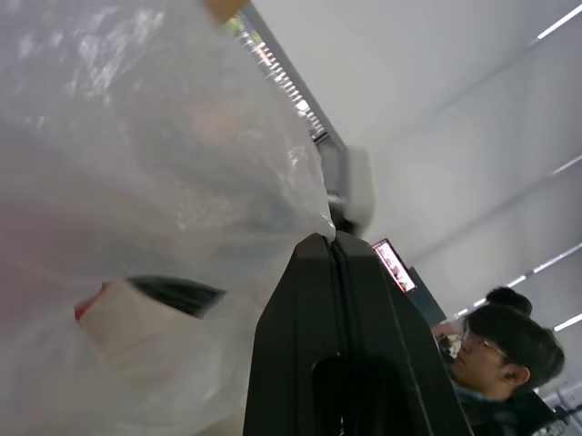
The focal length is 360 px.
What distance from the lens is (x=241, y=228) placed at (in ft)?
0.34

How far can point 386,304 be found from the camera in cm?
6.5

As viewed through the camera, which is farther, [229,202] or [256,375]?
[229,202]

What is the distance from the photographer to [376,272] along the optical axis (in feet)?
0.24

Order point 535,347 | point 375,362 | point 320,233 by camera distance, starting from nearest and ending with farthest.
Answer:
point 375,362, point 320,233, point 535,347

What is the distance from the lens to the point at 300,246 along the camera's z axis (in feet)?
0.28

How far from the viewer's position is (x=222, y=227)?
10.5 cm

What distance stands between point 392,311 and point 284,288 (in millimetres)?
22

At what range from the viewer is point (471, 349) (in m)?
0.90

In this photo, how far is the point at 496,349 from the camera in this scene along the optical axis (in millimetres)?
873

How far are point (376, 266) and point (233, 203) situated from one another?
0.05 metres

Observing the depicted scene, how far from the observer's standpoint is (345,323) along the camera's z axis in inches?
2.52

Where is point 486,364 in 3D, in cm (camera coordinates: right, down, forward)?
(48.3, 35.7, 87.9)

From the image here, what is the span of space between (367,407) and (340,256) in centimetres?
3.0

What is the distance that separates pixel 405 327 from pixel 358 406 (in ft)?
0.05

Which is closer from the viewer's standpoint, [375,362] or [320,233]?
[375,362]

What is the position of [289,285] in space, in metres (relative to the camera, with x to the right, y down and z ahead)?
(0.000, 0.013, 0.073)
